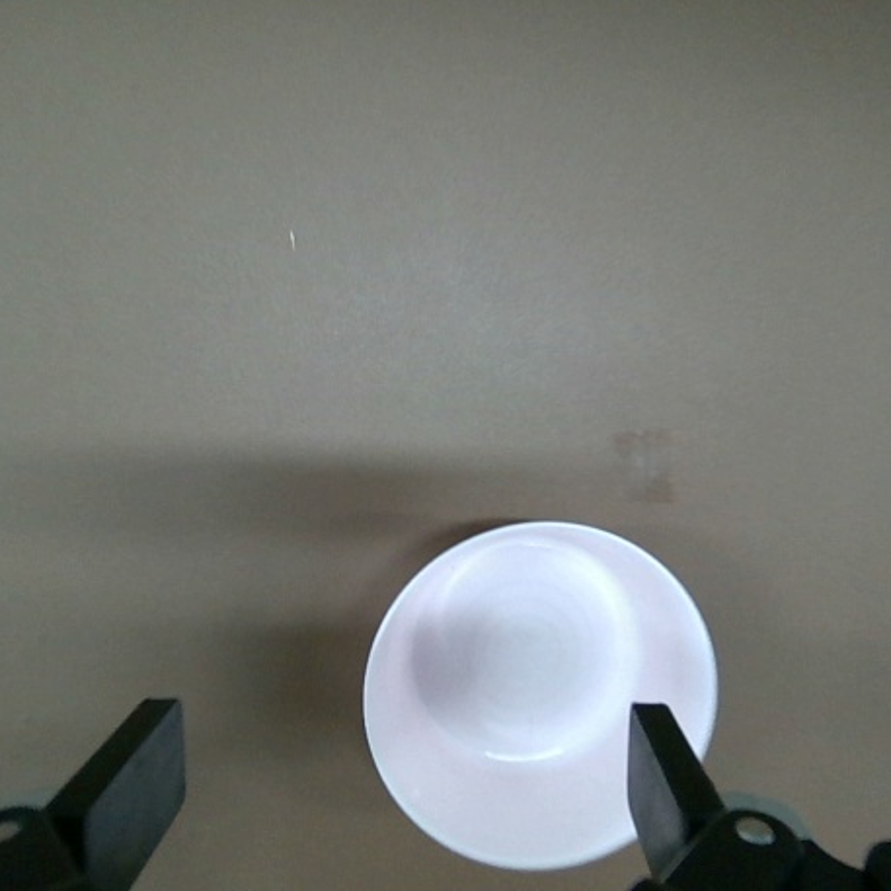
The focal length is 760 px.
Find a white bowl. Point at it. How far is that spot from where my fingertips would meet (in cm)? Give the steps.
Where the fingertips would meet: pixel (409, 717), depth: about 16.4 cm
White bowl: pixel (517, 648), depth: about 29.9 cm
Ahead = object depth - fingertip depth = 29.9 - 16.4 = 13.5 cm
Right of the fingertips: about 3.4 cm
Down from the fingertips: about 2.3 cm
Straight-line distance = sqrt(ahead^2 + right^2 + down^2) = sqrt(13.5^2 + 3.4^2 + 2.3^2) = 14.1 cm
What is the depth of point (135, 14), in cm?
27.6
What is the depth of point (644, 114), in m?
0.292
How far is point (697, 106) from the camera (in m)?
0.293
